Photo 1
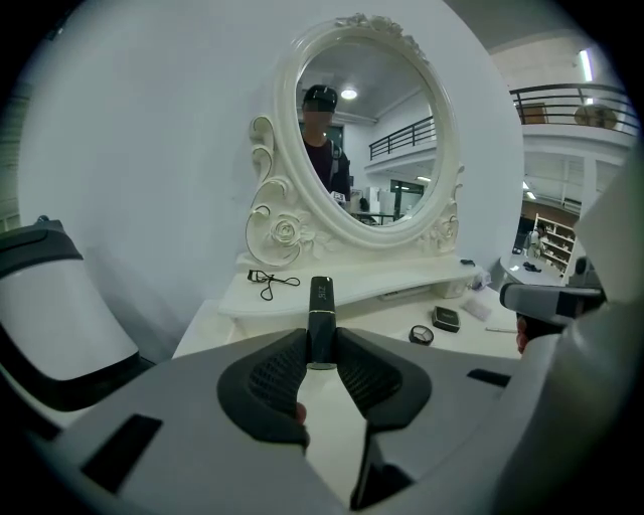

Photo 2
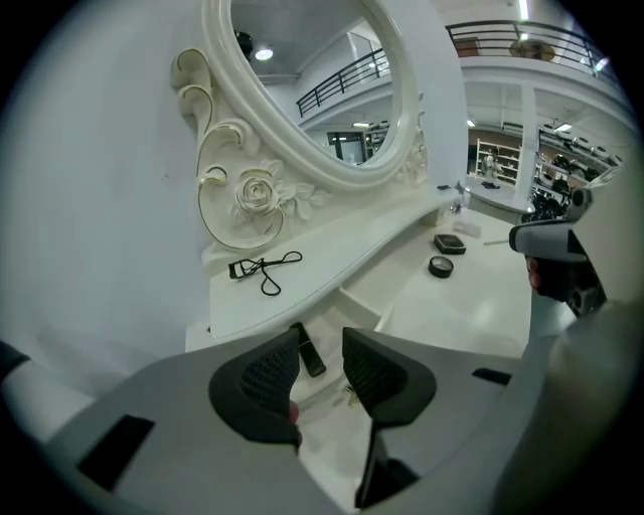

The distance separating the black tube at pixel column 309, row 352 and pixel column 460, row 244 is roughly 399 mm.
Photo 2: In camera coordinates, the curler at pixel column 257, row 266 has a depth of 201 mm.
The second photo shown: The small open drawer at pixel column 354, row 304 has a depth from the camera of 181 mm.
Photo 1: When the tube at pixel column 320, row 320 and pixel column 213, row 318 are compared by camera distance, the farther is pixel column 213, row 318.
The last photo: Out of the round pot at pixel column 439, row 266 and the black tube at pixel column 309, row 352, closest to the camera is the black tube.
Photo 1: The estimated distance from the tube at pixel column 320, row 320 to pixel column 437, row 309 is 375 mm.
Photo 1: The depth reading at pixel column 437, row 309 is 320 mm.
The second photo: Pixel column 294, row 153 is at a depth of 204 mm.
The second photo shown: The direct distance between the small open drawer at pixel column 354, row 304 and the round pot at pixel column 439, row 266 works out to 215 mm.
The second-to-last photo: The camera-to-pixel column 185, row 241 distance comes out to 302 mm.
